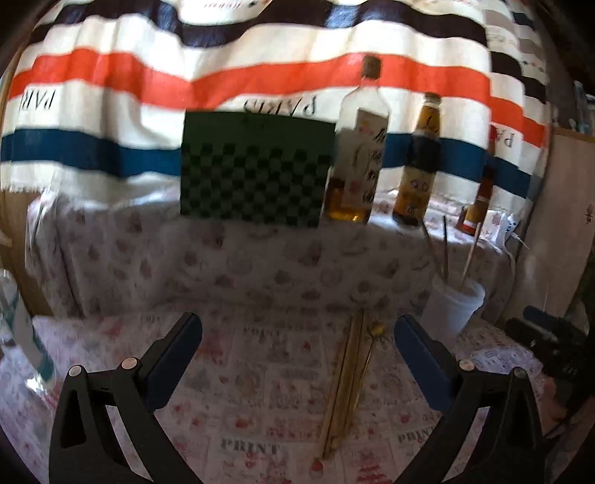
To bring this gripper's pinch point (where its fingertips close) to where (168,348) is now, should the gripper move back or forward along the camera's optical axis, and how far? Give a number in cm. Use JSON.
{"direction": "back", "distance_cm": 5.8}

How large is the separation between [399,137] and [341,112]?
12.0 centimetres

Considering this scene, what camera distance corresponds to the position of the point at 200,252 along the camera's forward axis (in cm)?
29.8

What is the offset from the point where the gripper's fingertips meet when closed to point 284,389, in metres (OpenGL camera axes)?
(-0.013, -0.122, -0.089)

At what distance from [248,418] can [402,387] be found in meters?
0.189

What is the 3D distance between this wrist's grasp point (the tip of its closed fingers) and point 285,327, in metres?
0.204

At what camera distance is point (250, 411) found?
0.187 metres

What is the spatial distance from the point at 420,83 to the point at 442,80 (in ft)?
0.154

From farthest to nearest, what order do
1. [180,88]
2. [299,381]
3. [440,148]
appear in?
[440,148], [180,88], [299,381]

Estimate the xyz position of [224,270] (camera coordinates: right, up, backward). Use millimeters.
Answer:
(-101, -30, -311)

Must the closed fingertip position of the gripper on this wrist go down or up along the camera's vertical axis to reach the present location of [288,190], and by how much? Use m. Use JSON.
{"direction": "up", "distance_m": 0.102}

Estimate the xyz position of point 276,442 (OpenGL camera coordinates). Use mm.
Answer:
(-19, -182, -158)

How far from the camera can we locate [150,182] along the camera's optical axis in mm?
302

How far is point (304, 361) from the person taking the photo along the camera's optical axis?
264mm

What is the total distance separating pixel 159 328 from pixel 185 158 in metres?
0.233

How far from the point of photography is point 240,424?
0.171m

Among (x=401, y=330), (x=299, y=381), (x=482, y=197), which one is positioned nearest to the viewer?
(x=401, y=330)

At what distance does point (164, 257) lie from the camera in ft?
0.968

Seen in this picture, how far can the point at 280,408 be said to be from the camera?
19.6 cm

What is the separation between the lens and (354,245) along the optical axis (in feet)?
1.052

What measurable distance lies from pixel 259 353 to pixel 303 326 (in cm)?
8.4

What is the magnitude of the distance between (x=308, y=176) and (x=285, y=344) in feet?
0.709

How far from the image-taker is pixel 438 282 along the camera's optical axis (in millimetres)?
297

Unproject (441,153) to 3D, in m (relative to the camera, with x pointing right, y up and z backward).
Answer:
(0.252, 0.165, -0.313)

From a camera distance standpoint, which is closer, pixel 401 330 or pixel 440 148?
pixel 401 330

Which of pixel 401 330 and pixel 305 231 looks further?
pixel 305 231
